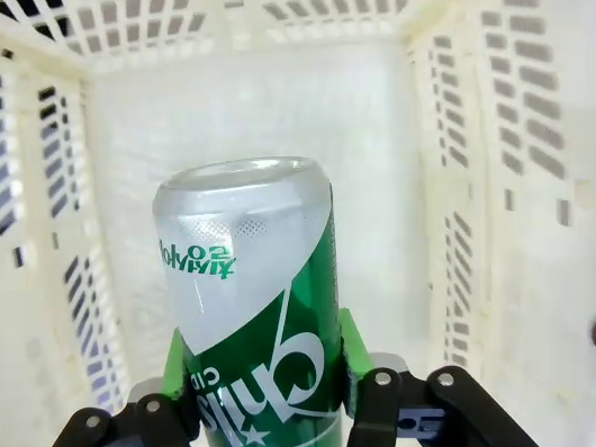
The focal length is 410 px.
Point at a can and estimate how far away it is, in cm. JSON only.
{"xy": [245, 226], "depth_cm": 9.6}
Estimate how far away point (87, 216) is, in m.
0.26
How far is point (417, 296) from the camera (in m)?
0.28
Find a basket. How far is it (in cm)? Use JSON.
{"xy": [53, 78], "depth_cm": 21.6}
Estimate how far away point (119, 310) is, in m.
0.29
